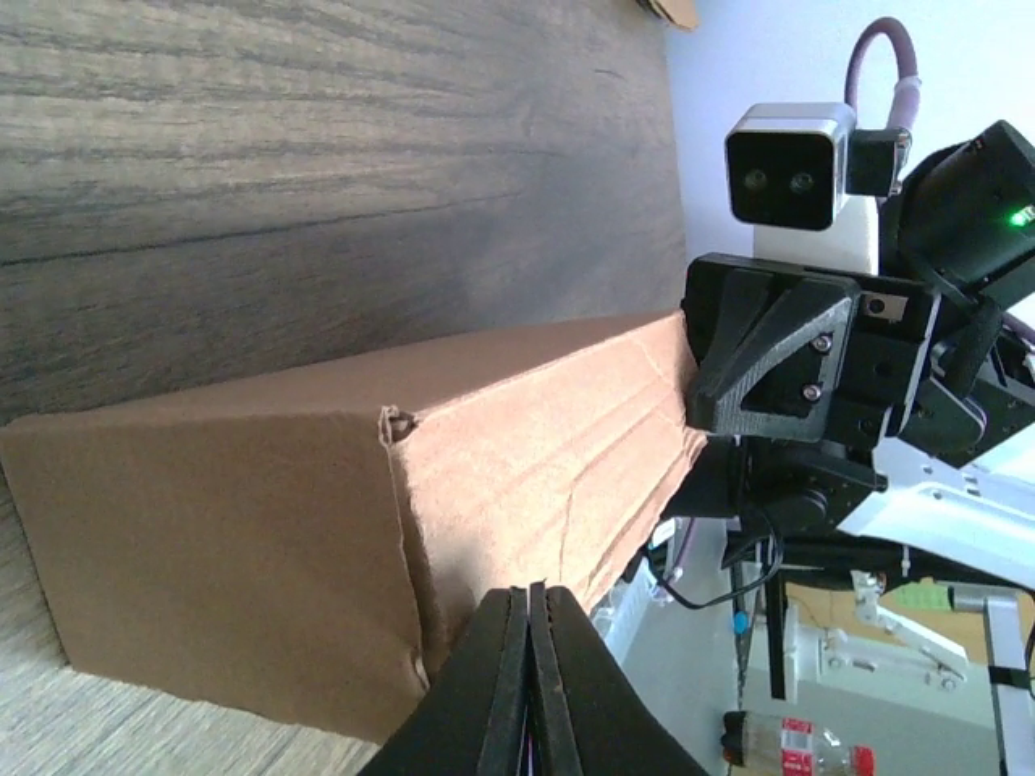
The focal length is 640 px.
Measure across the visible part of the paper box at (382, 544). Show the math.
Physical size ≈ 15.1 cm
Edge pixels: (51, 607), (672, 490)
Apparent size = sqrt((672 - 51)^2 + (607 - 490)^2) = 632 px
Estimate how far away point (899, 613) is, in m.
1.269
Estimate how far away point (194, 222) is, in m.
0.156
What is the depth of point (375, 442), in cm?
7.6
